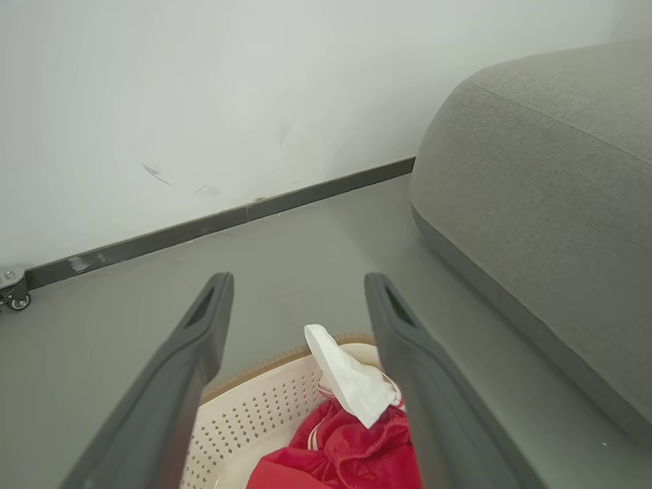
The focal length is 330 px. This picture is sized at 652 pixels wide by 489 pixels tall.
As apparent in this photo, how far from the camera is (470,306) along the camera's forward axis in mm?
624

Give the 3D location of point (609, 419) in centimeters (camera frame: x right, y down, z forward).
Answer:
(40.9, 25.3, 48.9)

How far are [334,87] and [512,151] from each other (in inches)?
15.29

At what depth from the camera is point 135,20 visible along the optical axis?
1.505 ft

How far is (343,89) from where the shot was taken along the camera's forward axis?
69.5cm

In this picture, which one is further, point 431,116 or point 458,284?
point 431,116

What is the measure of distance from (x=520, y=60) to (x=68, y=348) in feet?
2.85

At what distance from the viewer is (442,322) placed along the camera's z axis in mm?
602

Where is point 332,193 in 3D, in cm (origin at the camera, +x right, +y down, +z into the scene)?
(1.6, -13.1, 85.9)

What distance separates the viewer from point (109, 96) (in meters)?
0.50

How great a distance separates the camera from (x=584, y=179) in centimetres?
37.5

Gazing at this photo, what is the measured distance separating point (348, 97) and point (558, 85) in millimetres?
400

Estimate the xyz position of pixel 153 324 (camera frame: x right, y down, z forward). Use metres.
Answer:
(-0.311, 0.146, 0.585)

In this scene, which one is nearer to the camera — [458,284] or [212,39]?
[212,39]

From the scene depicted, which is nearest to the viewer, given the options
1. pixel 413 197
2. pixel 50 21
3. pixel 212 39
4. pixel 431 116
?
pixel 50 21

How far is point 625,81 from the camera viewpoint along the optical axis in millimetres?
403

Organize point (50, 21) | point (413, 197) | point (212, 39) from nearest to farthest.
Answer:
1. point (50, 21)
2. point (212, 39)
3. point (413, 197)

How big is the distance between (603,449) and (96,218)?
0.91 meters

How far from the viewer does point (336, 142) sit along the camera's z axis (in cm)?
77.8

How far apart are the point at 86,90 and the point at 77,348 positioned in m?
0.43

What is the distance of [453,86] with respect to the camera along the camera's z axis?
830mm

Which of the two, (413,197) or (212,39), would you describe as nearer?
(212,39)

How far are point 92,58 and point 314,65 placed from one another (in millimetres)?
377
